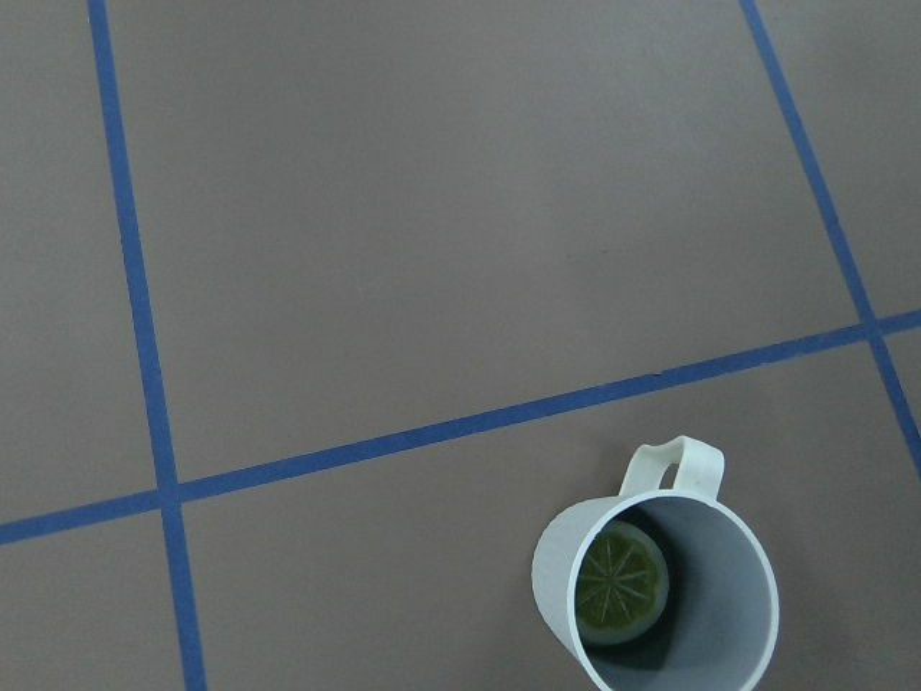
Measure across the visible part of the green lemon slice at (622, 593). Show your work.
Actual size ≈ 5.5 cm
Edges: (622, 521), (622, 641)
Size in pixels = 641 - 521 = 120 px
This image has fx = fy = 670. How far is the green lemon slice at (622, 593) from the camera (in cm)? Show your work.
Distance from the camera = focal length * actual size / size in pixels = 670 * 5.5 / 120 = 30.7 cm
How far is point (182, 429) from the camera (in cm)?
34.4
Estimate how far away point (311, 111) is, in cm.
38.8
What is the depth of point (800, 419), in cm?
36.7
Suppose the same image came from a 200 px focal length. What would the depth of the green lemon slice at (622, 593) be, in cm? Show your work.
Distance from the camera = focal length * actual size / size in pixels = 200 * 5.5 / 120 = 9.2 cm
